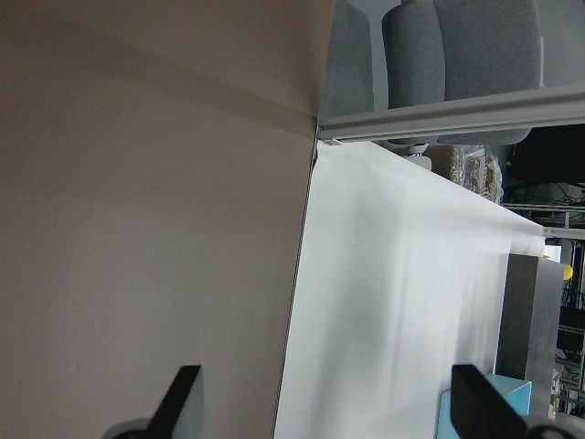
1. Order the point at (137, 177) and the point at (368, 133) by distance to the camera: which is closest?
the point at (137, 177)
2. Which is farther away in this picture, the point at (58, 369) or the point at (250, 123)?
the point at (250, 123)
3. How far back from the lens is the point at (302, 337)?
55.9 centimetres
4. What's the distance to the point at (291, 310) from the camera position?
54.5 centimetres
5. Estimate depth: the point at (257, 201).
50.3 centimetres
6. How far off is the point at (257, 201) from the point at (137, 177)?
14.6 centimetres
